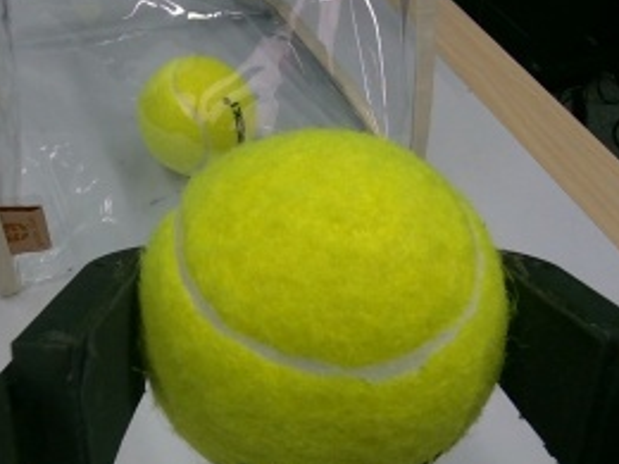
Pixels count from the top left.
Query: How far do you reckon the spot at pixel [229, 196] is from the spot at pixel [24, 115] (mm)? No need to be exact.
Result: Approximately 310mm
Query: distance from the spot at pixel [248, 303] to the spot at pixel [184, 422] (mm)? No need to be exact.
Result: Approximately 23mm
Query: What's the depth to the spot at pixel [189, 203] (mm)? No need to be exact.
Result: Approximately 69mm
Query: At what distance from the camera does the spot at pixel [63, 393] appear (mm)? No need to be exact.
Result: Approximately 60mm
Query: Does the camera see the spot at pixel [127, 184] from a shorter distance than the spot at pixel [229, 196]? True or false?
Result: False
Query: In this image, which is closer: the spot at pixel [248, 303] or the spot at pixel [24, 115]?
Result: The spot at pixel [248, 303]
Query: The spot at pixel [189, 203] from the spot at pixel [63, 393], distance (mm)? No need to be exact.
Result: Approximately 29mm
